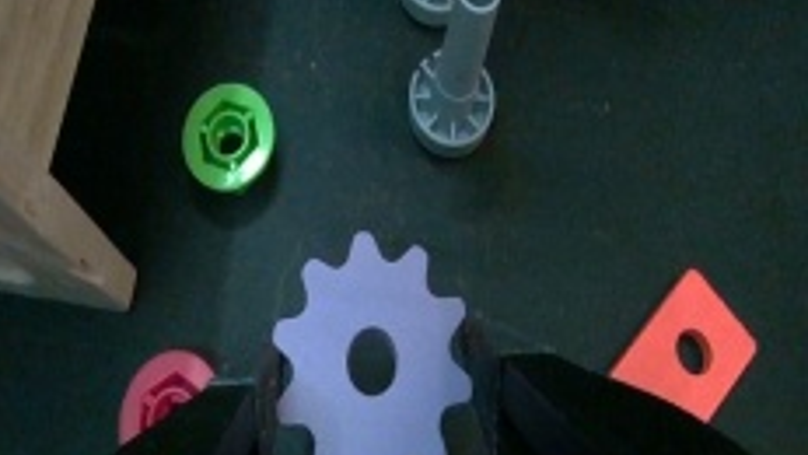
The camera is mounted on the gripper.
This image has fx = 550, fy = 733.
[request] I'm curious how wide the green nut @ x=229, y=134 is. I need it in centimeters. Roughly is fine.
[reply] Around 3 cm.
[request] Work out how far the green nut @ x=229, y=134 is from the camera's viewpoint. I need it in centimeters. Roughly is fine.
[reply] Around 21 cm.
